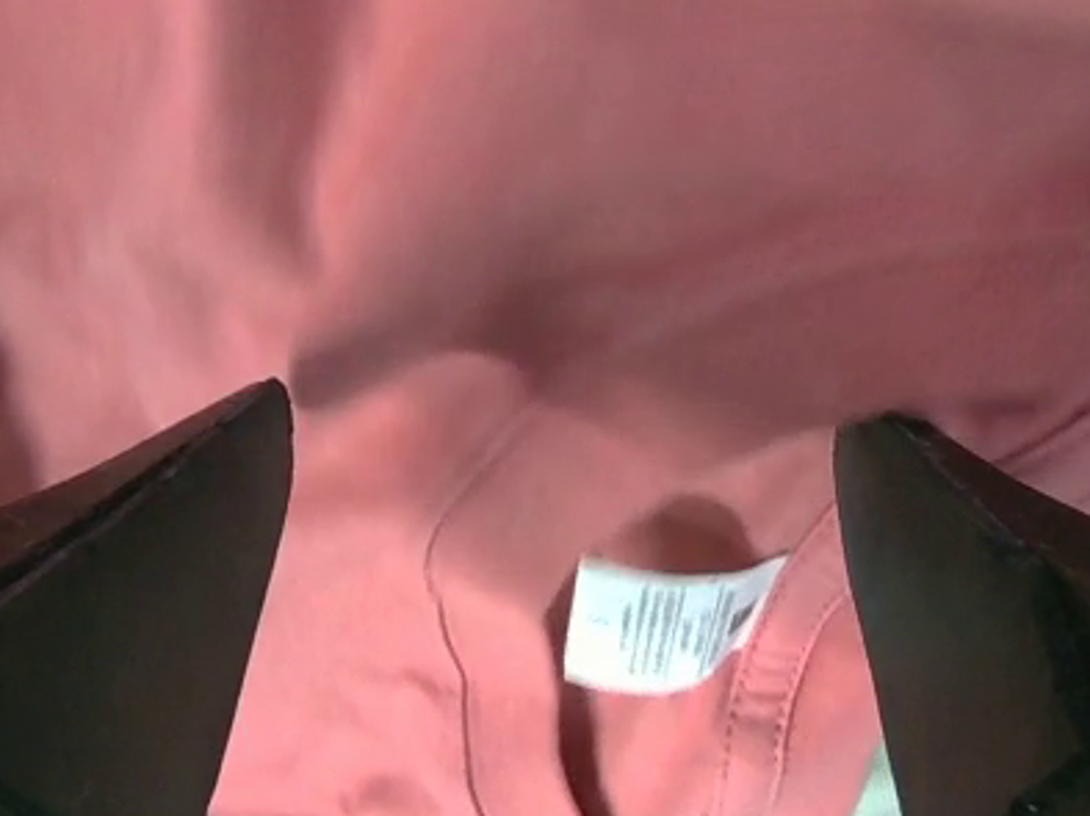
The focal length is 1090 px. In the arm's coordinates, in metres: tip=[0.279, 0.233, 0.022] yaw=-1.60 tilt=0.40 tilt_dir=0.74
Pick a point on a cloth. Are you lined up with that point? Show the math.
Cloth: pixel (626, 53)
Spot straight below the gripper: (580, 370)
Offset right in the picture ~ 0.007 m
Offset up in the picture ~ 0.049 m
Picture right, in the arm's axes = (cos(yaw), sin(yaw)) = (cos(-1.60), sin(-1.60)) = (-0.029, -1.000)
Picture up, in the arm's axes = (-sin(yaw), cos(yaw)) = (1.000, -0.029)
Move = offset right * picture right + offset up * picture up = 0.007 * (-0.029, -1.000) + 0.049 * (1.000, -0.029) = (0.049, -0.008) m
Goal = tip + move = (0.279, 0.233) + (0.049, -0.008) = (0.328, 0.225) m
Length of the move = sqrt(0.049**2 + (-0.008)**2) = 0.050 m
Lined up (within 0.02 m)? 0.050 >= 0.02, so no
